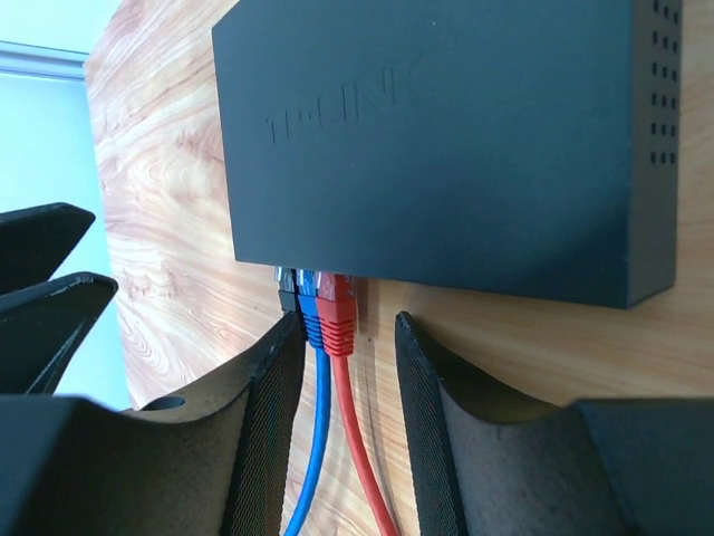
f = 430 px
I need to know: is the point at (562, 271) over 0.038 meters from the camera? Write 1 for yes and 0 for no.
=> 1
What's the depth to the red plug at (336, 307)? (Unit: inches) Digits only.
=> 6.0
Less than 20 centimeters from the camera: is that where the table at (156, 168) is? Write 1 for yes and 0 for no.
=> 0
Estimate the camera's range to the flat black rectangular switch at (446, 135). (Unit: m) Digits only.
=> 0.094
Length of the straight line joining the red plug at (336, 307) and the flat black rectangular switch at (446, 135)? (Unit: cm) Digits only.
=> 7.7
